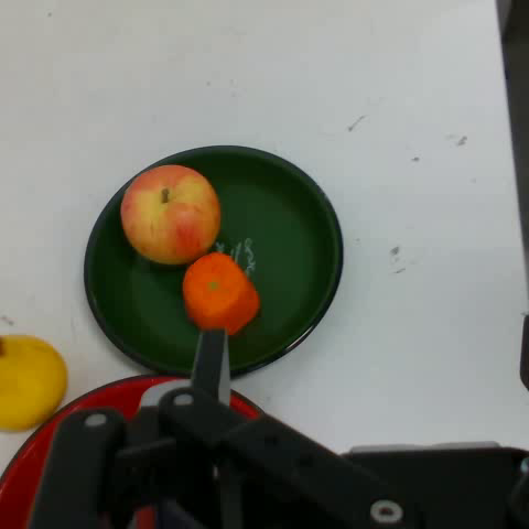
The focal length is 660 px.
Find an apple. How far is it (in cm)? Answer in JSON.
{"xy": [170, 208], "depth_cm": 53.8}
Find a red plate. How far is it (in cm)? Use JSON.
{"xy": [8, 509], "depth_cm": 48.4}
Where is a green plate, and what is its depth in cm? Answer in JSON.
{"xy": [280, 230], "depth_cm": 59.6}
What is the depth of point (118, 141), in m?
0.668
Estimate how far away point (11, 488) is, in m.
0.487
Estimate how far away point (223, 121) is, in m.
0.667
